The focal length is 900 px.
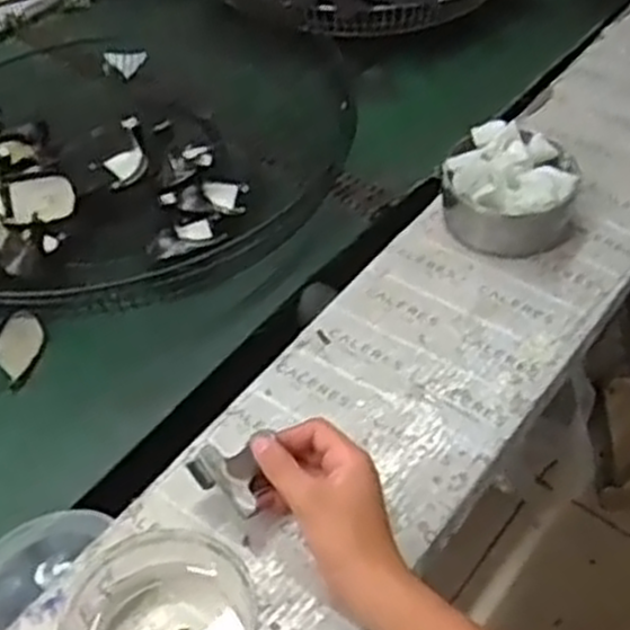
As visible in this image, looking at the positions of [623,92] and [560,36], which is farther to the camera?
[560,36]

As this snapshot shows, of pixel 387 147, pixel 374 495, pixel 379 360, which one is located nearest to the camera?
pixel 374 495

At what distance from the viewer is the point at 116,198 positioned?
882mm

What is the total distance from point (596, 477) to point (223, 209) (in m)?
1.05

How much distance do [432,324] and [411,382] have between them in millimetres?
61

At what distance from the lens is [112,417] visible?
732 mm

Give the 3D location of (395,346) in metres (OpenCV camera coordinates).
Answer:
(0.067, 0.027, 0.753)

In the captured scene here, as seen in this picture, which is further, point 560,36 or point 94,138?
point 560,36

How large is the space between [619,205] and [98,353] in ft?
1.64

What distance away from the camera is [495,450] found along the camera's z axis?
2.237 feet

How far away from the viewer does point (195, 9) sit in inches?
44.34

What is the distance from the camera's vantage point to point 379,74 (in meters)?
1.09

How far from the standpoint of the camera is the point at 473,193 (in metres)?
0.79

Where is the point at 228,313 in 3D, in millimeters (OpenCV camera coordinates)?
(-76, 0, 799)

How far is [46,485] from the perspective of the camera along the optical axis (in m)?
0.70

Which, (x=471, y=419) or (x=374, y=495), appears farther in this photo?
(x=471, y=419)

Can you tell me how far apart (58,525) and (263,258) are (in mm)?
301

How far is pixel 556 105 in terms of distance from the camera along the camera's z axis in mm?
980

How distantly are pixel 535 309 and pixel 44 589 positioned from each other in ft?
1.48

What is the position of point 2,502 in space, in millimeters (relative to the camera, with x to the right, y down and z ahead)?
(-238, 143, 692)

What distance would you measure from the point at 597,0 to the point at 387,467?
0.80m

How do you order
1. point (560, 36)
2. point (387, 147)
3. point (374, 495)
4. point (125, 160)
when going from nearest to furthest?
point (374, 495) → point (125, 160) → point (387, 147) → point (560, 36)

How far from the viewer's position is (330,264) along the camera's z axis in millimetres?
846
